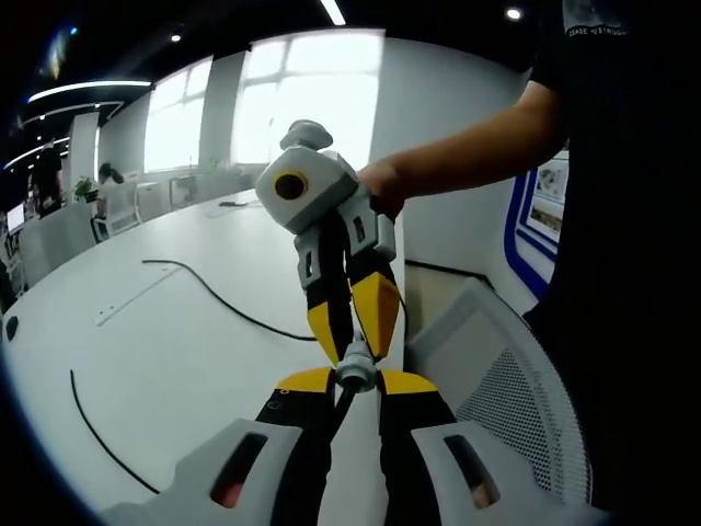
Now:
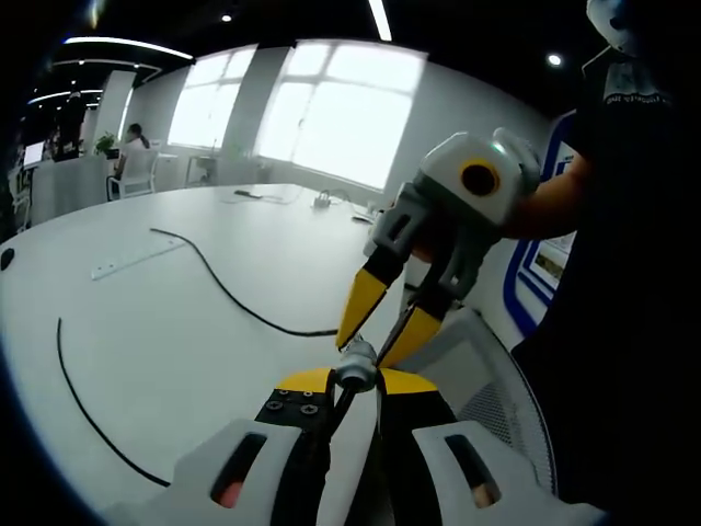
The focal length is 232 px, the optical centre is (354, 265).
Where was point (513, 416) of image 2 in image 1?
[536, 382]
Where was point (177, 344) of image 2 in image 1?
[190, 370]
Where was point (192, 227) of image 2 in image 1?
[183, 249]
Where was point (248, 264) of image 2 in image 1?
[244, 274]
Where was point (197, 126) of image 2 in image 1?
[171, 147]
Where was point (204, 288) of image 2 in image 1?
[205, 308]
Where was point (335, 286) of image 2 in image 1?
hidden
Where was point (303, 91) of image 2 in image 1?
[268, 91]
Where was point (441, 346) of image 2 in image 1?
[452, 320]
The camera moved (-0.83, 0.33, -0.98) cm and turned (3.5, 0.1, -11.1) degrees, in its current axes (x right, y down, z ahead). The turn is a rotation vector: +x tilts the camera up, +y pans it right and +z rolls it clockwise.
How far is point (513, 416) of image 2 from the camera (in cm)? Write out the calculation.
Same point in image 1: (536, 382)
Lens distortion: too large to triangulate
Depth by eye ≈ 15.4 cm
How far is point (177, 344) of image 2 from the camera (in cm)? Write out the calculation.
Same point in image 1: (190, 370)
Lens distortion: too large to triangulate
Depth by eye ≈ 25.6 cm
